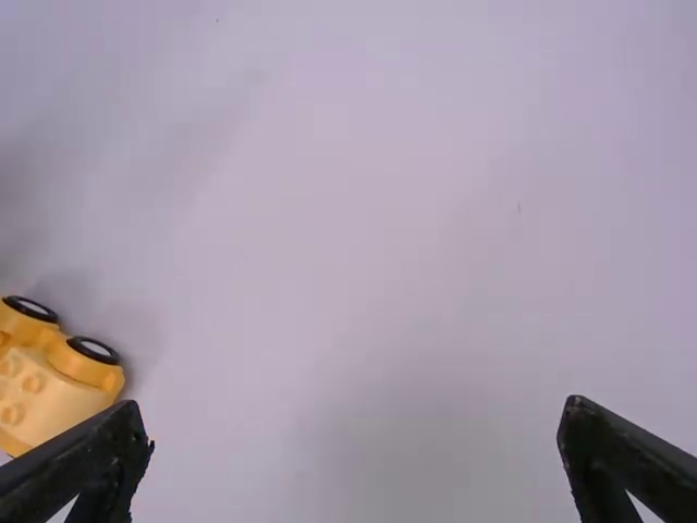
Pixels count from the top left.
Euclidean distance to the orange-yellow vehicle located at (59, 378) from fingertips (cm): 18
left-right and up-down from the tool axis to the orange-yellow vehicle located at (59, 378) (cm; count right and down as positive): -14, 7
